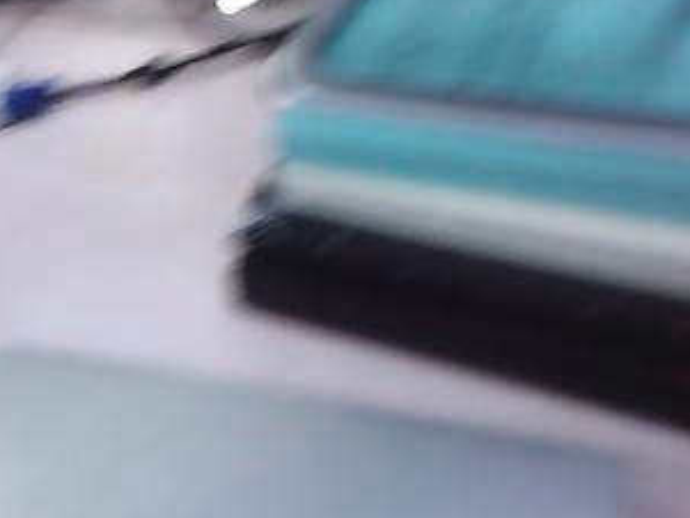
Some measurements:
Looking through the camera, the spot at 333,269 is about 51.4 cm away.
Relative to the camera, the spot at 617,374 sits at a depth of 46.4 cm.
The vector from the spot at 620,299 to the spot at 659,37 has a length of 11.9 cm.
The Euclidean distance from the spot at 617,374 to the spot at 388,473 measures 10.6 cm.
